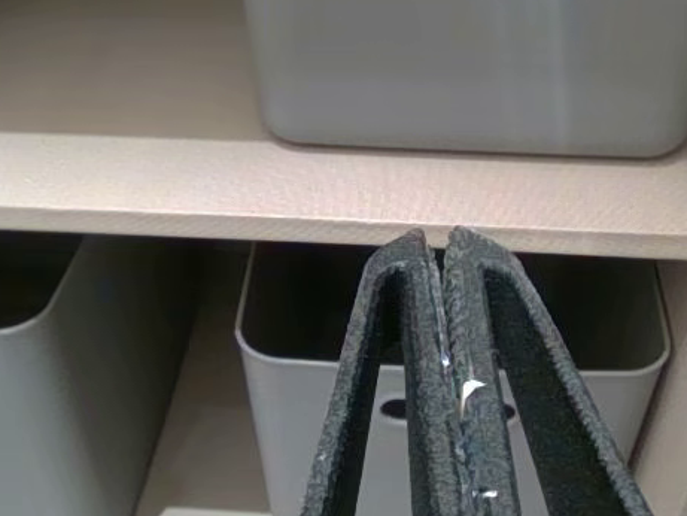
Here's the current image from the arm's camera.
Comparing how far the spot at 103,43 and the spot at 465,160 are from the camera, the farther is the spot at 103,43.
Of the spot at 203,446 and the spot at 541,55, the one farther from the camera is the spot at 203,446.
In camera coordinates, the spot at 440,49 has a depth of four hundred seventy-four millimetres.
